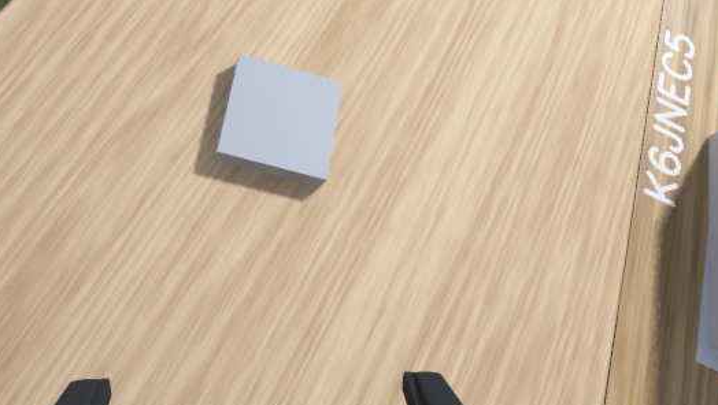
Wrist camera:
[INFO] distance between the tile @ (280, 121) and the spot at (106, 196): 0.076 m
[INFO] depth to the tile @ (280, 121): 0.248 m
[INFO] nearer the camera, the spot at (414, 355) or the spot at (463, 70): the spot at (414, 355)
